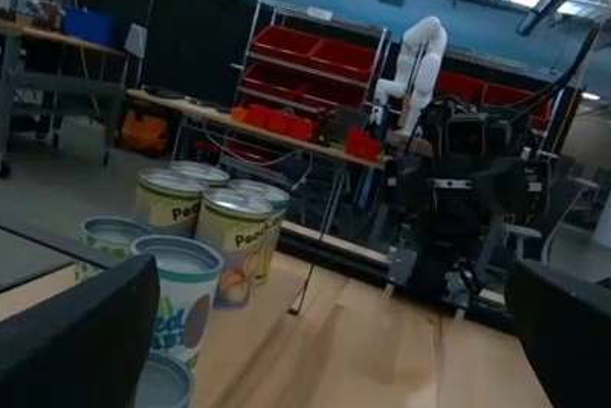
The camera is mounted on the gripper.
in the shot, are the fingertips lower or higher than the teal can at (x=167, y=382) higher
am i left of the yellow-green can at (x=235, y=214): no
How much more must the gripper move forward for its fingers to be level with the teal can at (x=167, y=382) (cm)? about 13.7 cm
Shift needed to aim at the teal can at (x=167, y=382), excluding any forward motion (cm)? left 8.7 cm and down 14.3 cm
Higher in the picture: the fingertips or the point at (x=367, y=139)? the point at (x=367, y=139)
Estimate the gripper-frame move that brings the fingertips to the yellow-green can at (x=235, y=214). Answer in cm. left 6.8 cm, down 11.1 cm and forward 32.0 cm
